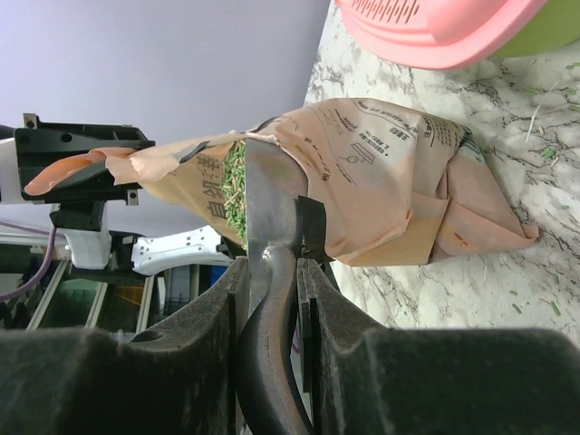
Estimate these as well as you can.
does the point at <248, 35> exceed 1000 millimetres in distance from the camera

Nope.

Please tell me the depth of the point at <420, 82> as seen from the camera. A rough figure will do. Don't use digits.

Three hundred sixty-one millimetres.

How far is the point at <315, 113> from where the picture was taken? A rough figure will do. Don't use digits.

Two hundred forty-two millimetres.

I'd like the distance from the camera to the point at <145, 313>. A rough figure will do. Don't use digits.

Two thousand four hundred seventy-six millimetres.

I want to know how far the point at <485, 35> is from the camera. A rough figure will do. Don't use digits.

One hundred seventy-five millimetres.

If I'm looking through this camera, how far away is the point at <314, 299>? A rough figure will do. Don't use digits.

Ninety-seven millimetres.

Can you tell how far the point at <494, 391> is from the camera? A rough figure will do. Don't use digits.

Thirty-one millimetres.

